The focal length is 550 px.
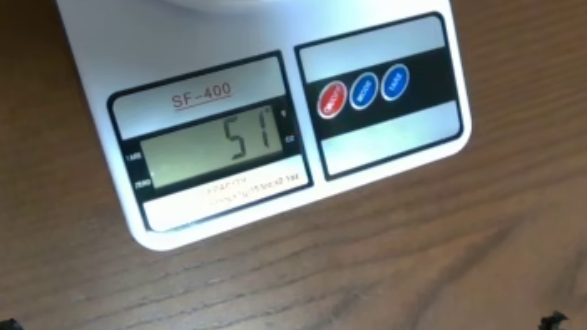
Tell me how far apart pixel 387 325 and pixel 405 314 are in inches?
0.41

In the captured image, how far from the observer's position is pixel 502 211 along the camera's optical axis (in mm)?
263

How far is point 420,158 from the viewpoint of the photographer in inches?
9.22

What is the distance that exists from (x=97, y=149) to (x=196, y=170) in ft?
0.137

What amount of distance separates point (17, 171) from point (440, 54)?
0.579 feet

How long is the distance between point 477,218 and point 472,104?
0.054m

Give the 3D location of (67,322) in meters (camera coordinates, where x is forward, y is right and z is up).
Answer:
(0.210, -0.088, -0.062)

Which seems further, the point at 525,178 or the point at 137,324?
the point at 525,178

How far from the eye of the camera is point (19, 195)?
20.6cm

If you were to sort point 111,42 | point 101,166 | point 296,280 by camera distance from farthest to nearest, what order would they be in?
point 296,280, point 101,166, point 111,42

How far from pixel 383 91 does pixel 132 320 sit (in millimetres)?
138

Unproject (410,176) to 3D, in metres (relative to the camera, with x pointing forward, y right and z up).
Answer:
(0.250, 0.054, -0.005)

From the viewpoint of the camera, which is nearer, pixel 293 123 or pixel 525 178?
pixel 293 123

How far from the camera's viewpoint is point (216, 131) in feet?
0.678

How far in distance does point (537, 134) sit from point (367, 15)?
4.45 inches

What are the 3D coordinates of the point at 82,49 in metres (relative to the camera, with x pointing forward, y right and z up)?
(0.190, -0.074, 0.040)

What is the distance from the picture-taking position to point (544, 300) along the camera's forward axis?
0.887 feet

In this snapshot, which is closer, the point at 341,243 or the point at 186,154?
the point at 186,154

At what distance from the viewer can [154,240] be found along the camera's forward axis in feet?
0.669

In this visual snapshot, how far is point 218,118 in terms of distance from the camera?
0.206 meters

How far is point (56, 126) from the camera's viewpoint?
209 millimetres

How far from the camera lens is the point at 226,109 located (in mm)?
207

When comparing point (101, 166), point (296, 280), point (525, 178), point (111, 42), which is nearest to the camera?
point (111, 42)
